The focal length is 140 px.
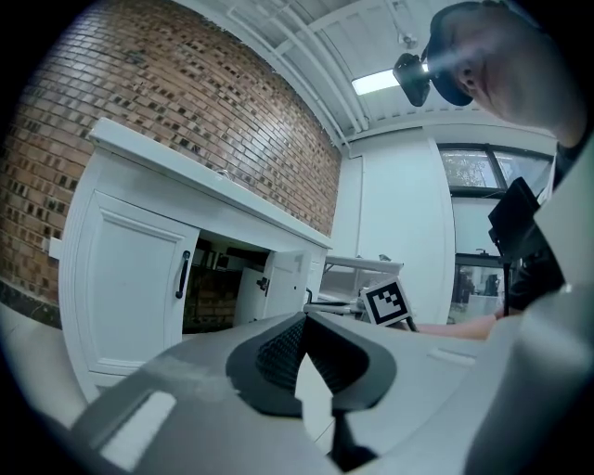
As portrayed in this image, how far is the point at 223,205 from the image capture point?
1.223 ft

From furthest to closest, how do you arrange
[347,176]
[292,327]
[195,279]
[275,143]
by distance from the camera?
[347,176] > [275,143] > [195,279] > [292,327]

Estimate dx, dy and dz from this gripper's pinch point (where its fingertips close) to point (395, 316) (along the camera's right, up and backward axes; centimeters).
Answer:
(13.2, -6.0, -5.6)

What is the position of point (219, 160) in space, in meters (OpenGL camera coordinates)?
(-0.492, 0.485, -0.728)

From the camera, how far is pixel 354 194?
1.671 m

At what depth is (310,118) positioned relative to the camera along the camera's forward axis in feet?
4.391

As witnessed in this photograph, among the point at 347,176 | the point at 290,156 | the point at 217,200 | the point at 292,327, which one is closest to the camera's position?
the point at 292,327

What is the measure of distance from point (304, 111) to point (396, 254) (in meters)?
1.844

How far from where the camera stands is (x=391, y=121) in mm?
1414

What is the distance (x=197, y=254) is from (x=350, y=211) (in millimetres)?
1599

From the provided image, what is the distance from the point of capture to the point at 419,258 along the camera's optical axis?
3.590ft

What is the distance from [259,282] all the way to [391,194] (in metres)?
1.626

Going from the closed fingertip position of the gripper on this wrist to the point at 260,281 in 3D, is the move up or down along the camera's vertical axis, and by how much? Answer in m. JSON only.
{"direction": "down", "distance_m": 0.113}

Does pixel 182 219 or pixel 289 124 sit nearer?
pixel 182 219

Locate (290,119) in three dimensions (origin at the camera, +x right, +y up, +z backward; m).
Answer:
(-0.084, 1.184, -1.126)

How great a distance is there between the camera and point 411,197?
1244 millimetres

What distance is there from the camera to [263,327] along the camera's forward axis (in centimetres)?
7.7

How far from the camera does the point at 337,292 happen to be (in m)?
1.431

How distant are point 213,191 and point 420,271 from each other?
5.259ft

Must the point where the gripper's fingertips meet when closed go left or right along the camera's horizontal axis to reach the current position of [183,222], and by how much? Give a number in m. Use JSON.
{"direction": "left", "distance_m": 0.303}

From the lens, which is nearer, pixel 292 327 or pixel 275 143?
pixel 292 327

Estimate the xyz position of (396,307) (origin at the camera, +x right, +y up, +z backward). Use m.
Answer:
(0.143, -0.100, -0.170)

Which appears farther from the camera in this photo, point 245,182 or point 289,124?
point 289,124

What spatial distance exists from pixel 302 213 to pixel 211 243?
2.961 feet

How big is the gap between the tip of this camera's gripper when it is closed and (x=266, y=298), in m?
0.416

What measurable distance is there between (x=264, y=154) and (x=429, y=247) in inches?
65.76

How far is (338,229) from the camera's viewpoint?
1694mm
